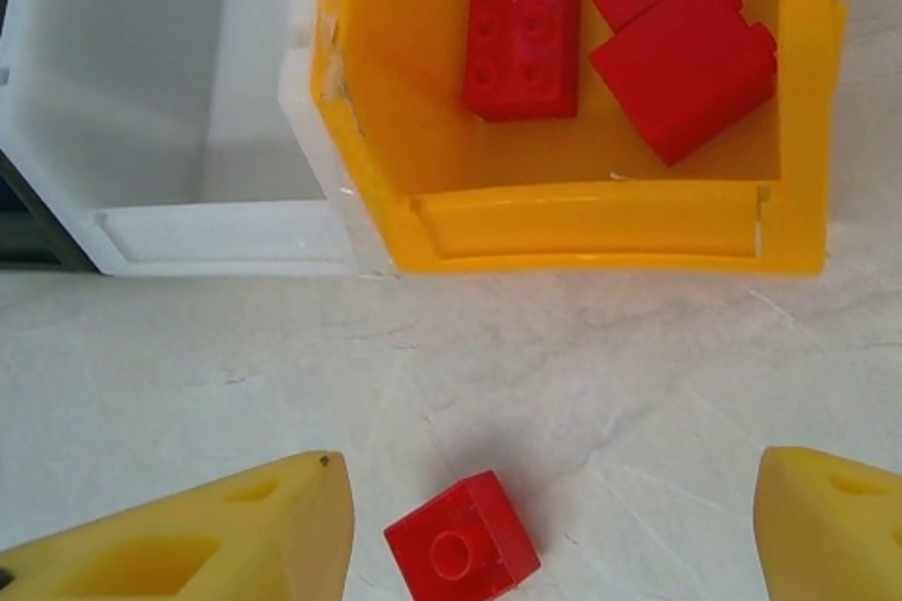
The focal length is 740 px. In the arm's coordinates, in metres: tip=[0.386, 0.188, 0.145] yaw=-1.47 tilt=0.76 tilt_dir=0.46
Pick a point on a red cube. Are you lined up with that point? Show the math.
Red cube: at (462, 547)
Where the gripper would land if it went straight down: (697, 434)
Gap right in the image: about -0.065 m
Gap up in the image: about -0.030 m
Image right, in the arm's axes = (cos(yaw), sin(yaw)) = (cos(-1.47), sin(-1.47)) = (0.101, -0.995)
Image up, in the arm's axes = (-sin(yaw), cos(yaw)) = (0.995, 0.101)
Move = gap right * image right + gap up * image up = -0.065 * (0.101, -0.995) + (-0.030) * (0.995, 0.101) = (-0.036, 0.062) m
Target = tip + move = (0.386, 0.188) + (-0.036, 0.062) = (0.350, 0.250) m
Length of the move = sqrt((-0.036)^2 + 0.062^2) = 0.072 m
Lined up (within 0.02 m)? 0.072 >= 0.02, so no
